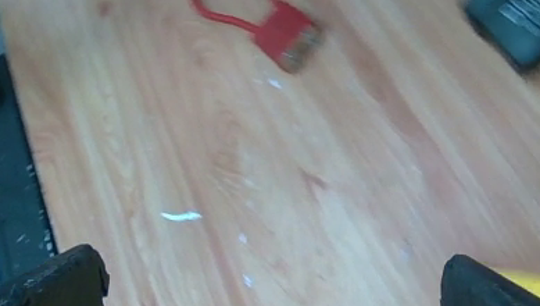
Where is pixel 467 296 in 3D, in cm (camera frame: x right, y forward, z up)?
(4.1, 12.1, -3.0)

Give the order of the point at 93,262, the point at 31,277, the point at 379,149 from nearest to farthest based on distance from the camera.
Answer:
the point at 31,277 → the point at 93,262 → the point at 379,149

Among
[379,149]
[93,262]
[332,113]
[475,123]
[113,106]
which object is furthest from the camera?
[113,106]

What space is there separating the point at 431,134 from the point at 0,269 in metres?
0.360

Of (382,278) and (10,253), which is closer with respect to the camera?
(382,278)

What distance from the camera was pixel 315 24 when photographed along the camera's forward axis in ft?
1.254

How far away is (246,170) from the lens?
0.379m

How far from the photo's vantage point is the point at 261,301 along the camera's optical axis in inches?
13.61

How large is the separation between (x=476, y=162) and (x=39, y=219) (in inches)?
13.42

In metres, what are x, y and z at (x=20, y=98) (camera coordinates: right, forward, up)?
(-0.220, 0.538, 0.048)

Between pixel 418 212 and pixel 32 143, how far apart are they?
1.128 feet

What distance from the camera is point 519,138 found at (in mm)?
293

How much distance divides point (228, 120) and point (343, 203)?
0.107 m

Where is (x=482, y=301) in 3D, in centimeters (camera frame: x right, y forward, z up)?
(4.0, 11.0, -2.8)

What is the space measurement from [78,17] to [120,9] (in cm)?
5.1

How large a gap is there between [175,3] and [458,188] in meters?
0.265

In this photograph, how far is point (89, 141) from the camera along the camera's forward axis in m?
0.470

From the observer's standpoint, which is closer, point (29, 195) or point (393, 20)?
point (393, 20)

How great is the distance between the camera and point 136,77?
461 millimetres

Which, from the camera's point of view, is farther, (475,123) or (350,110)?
(350,110)

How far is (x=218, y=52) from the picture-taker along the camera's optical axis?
42.2cm

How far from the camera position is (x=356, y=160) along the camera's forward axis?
0.339 metres

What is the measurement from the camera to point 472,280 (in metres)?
0.118
